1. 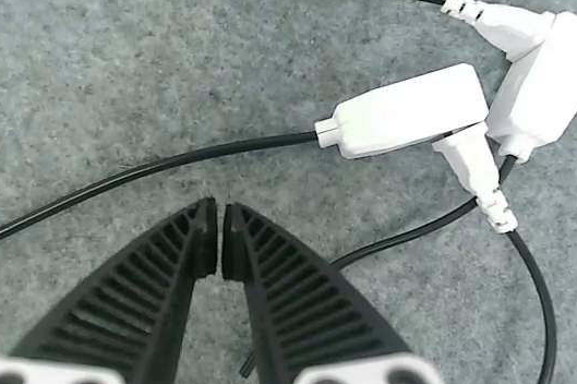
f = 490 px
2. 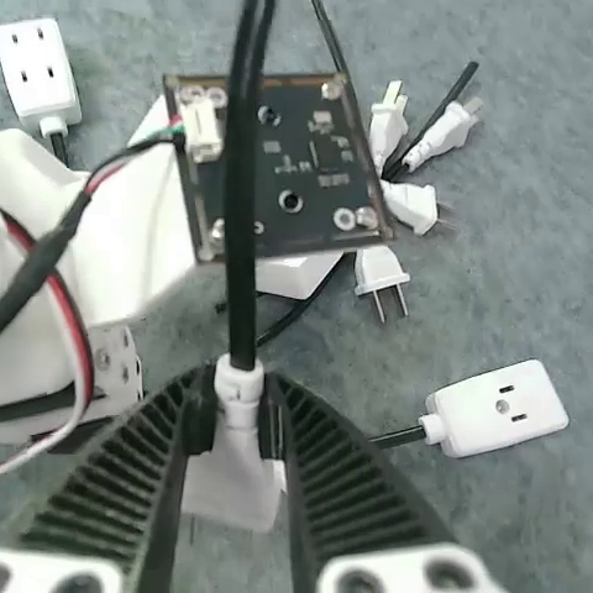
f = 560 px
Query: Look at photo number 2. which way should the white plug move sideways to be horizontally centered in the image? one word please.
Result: left
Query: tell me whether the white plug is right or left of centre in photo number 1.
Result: right
